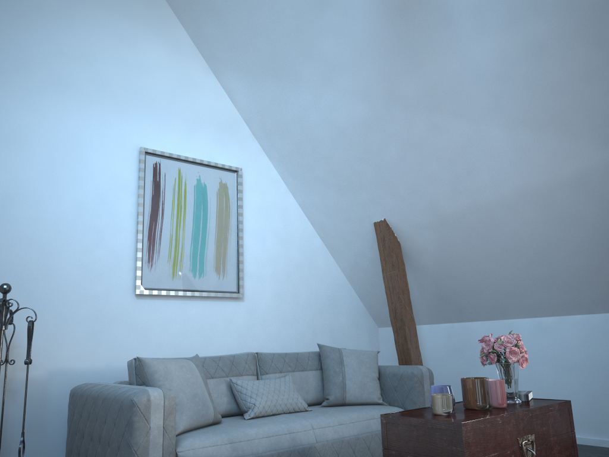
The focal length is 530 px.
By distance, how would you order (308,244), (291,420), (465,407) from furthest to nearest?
(308,244)
(291,420)
(465,407)

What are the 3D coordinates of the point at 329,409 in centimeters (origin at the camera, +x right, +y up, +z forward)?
(18, -131, 381)

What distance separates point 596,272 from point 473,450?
7.62ft

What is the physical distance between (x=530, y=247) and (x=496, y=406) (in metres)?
1.90

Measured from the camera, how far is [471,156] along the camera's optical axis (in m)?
3.83

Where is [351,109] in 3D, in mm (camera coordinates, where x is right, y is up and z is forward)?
(373, 954, 4217)

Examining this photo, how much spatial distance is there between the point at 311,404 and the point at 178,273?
1477 millimetres

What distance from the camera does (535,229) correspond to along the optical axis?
387 cm

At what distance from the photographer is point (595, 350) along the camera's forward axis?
156 inches

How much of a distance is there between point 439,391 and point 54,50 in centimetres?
363

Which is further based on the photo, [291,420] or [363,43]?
[363,43]

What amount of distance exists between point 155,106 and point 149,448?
2.85 metres

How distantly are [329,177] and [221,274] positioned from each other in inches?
51.1

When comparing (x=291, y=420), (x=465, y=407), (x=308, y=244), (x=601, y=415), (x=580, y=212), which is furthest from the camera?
(x=308, y=244)

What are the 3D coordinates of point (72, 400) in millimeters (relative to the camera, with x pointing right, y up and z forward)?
(-1455, -1079, 3304)

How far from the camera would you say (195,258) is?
4385 millimetres

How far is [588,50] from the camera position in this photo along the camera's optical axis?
3014 millimetres

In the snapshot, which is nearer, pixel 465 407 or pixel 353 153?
pixel 465 407

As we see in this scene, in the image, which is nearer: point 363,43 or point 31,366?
point 31,366

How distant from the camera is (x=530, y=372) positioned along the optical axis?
4.32m

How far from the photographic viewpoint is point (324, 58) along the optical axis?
4086 millimetres

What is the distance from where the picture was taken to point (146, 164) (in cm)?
426

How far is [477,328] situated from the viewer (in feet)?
15.6
